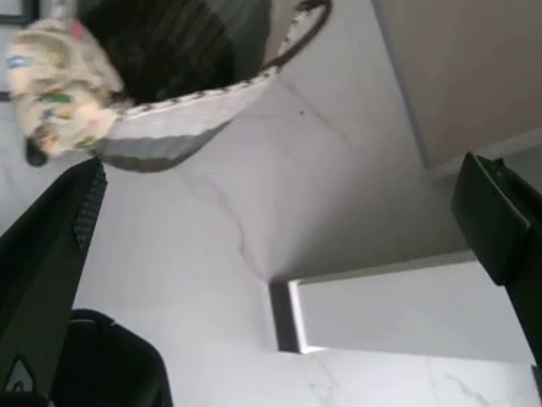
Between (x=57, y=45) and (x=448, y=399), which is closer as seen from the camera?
(x=57, y=45)

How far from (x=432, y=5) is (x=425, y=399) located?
41.04 inches

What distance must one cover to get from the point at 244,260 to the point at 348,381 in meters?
0.378

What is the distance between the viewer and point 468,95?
4.109ft

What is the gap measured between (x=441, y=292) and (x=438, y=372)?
2.293ft

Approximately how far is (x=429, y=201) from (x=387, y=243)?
0.687ft

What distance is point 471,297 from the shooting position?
24.80 inches

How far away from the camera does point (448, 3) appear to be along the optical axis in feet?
4.130

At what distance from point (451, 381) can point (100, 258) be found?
0.951m

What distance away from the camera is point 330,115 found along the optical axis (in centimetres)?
126.1

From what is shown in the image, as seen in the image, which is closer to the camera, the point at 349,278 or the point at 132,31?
the point at 349,278

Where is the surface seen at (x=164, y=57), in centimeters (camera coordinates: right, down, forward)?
(-24.1, -33.2, 104.9)

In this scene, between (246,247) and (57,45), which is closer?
(57,45)

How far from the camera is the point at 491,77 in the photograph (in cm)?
119.7

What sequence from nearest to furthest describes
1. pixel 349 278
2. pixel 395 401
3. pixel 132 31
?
1. pixel 349 278
2. pixel 132 31
3. pixel 395 401

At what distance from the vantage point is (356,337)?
32.66 inches

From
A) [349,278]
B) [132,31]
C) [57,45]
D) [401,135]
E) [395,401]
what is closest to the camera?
[57,45]

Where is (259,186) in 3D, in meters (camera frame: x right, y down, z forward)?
(-0.028, -0.041, 1.120)

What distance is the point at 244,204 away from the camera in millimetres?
1094

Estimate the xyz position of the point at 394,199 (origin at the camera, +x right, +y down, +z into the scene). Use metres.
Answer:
(0.336, -0.012, 1.313)

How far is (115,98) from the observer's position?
551 millimetres

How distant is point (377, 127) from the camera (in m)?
1.330

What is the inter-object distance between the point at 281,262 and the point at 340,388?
32.1cm
